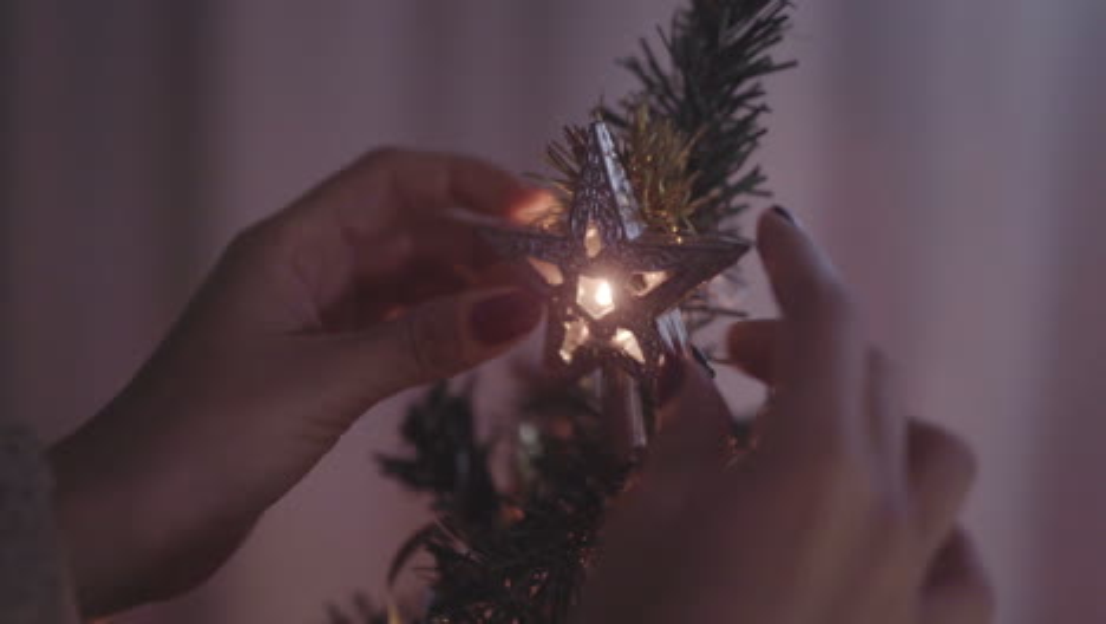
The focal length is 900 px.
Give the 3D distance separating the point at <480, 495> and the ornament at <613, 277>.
roughly 11.6 centimeters

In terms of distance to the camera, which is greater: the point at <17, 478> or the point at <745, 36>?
the point at <745, 36>

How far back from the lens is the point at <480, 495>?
roughly 33.2 centimeters

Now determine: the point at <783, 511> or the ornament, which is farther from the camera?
the ornament

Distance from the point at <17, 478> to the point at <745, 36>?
roughly 23.2 centimeters

